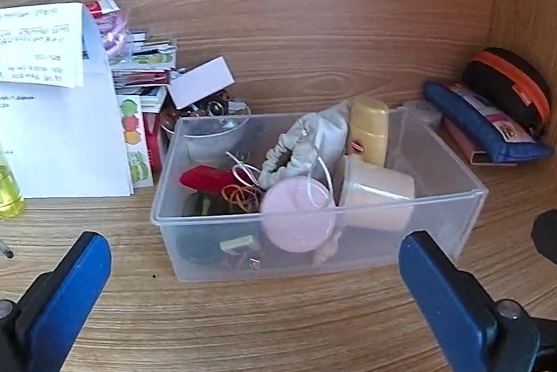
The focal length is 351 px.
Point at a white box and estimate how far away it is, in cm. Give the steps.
Pixel: (202, 78)
Edges: (169, 97), (229, 69)
Span in the image = √((229 − 169)² + (97 − 69)²) = 66 px
Real span ≈ 7.3 cm
Distance = focal length × real span / span in the image = 351 × 7.3 / 66 = 38.8 cm
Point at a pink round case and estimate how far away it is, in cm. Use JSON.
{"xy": [299, 215], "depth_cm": 22.6}
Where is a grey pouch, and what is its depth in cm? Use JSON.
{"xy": [308, 143], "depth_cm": 30.3}
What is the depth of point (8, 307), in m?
0.062
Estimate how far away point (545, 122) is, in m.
0.354
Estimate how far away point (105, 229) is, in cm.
31.2
